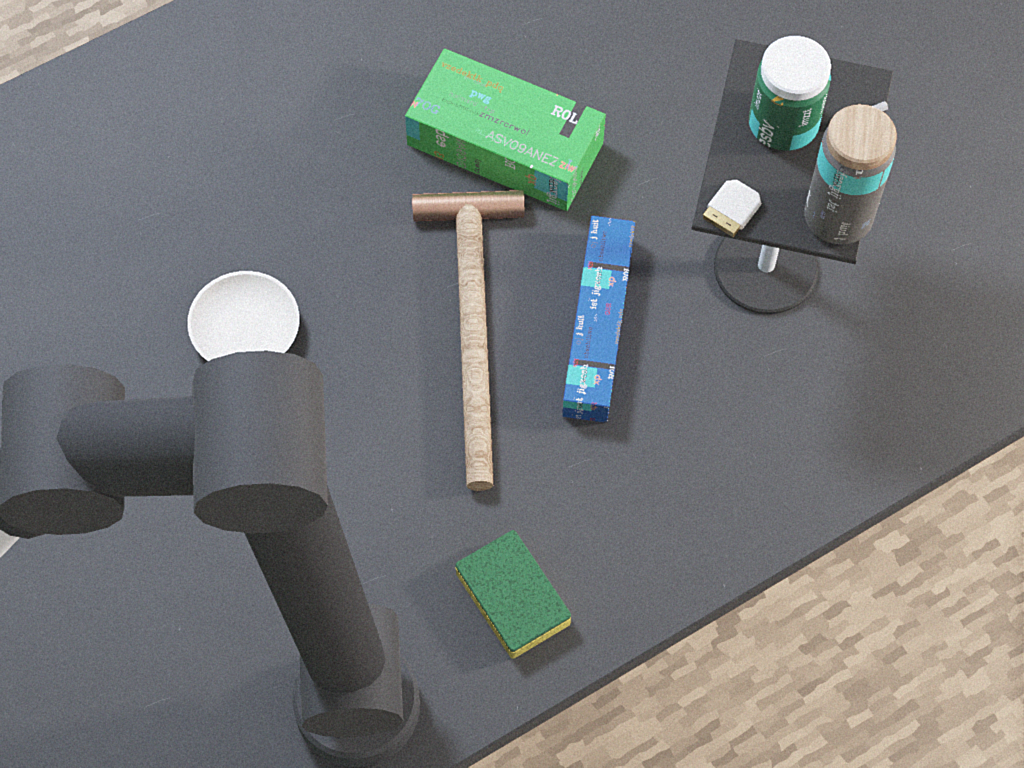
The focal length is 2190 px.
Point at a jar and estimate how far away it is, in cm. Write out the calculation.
Position in the image: (790, 93)
Endpoints: (776, 148), (803, 37)
Apparent size = √((803 − 776)² + (148 − 37)²) = 114 px
Real size ≈ 10.4 cm
Distance = focal length × real size ÷ apparent size = 2190 × 10.4 ÷ 114 = 199.8 cm
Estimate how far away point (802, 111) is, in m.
1.88
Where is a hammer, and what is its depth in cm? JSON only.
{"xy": [472, 310], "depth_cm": 210.9}
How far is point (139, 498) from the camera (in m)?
2.05
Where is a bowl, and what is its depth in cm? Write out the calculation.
Position in the image: (243, 315)
Endpoints: (188, 320), (297, 308)
Apparent size = √((297 − 188)² + (320 − 308)²) = 110 px
Real size ≈ 10.6 cm
Distance = focal length × real size ÷ apparent size = 2190 × 10.6 ÷ 110 = 211.0 cm
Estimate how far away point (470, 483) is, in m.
2.04
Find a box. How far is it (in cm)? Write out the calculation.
Position in the image: (505, 129)
Endpoints: (419, 93), (590, 164)
Apparent size = √((590 − 419)² + (164 − 93)²) = 185 px
Real size ≈ 18.5 cm
Distance = focal length × real size ÷ apparent size = 2190 × 18.5 ÷ 185 = 219.0 cm
